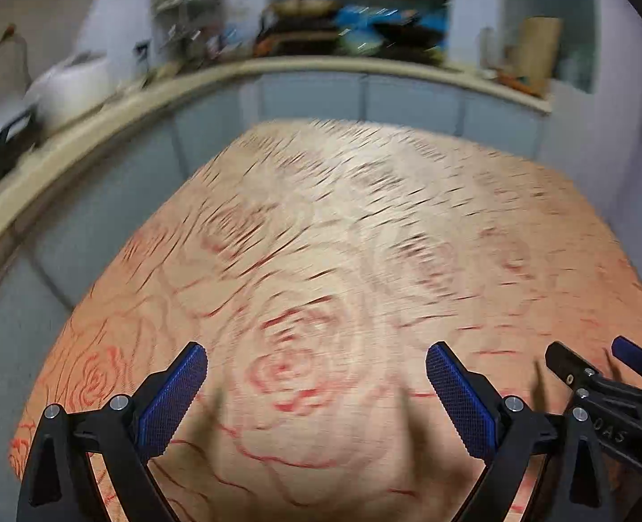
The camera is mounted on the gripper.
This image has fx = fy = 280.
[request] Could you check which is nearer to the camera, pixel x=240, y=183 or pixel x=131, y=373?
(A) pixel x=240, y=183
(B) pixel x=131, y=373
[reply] B
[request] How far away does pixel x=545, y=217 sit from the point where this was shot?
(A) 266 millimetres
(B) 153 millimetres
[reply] A
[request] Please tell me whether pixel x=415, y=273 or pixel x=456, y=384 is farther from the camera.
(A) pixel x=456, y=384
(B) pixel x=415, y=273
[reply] B
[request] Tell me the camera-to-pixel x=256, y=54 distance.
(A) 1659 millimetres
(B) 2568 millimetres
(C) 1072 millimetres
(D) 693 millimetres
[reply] C
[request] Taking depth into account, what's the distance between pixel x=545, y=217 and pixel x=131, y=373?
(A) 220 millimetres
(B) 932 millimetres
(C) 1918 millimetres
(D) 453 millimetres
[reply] D
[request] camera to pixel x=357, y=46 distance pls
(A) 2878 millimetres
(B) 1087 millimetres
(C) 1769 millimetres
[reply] B
